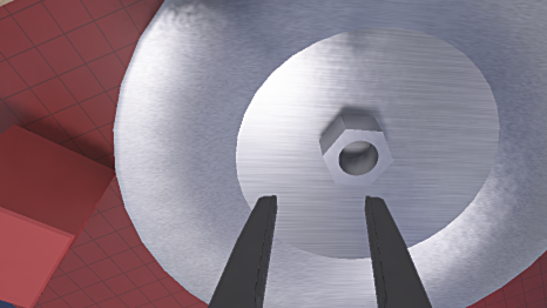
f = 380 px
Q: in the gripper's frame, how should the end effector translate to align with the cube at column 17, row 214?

left 12.1 cm and down 2.6 cm

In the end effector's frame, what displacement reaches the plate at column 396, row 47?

right 3.6 cm, up 2.0 cm and forward 8.9 cm

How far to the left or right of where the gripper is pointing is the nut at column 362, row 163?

right 2.2 cm

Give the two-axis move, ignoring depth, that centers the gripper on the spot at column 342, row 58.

right 1.0 cm and up 1.6 cm

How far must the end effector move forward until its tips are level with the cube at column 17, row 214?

2.0 cm

